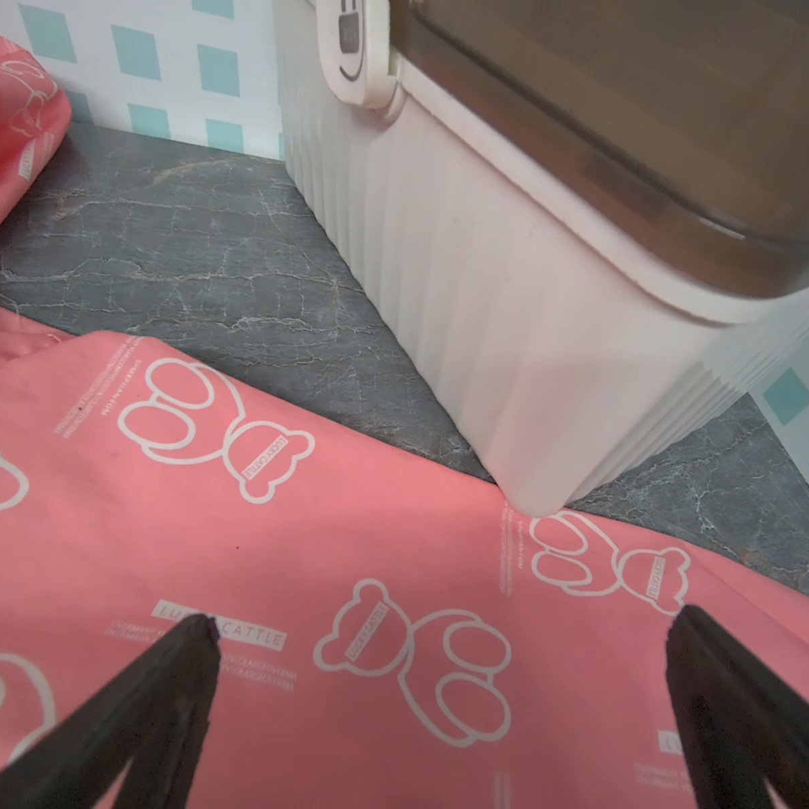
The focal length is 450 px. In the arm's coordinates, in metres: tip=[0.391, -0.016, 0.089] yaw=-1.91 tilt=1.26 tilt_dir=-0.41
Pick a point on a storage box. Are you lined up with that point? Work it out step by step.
Storage box: at (532, 278)
Spot straight below the gripper: (396, 728)
Gap right in the image ≈ 0.027 m
Gap up in the image ≈ 0.105 m
Image right, in the arm's axes = (cos(yaw), sin(yaw)) = (cos(-1.91), sin(-1.91)) = (-0.333, -0.943)
Image up, in the arm's axes = (-sin(yaw), cos(yaw)) = (0.943, -0.333)
Move = gap right × image right + gap up × image up = 0.027 × (-0.333, -0.943) + 0.105 × (0.943, -0.333) = (0.090, -0.060) m
Target = tip + move = (0.391, -0.016) + (0.090, -0.060) = (0.481, -0.076) m
Distance to move = √(0.090² + (-0.060)²) = 0.108 m
Lined up (within 0.02 m)? 0.108 ≥ 0.02, so no
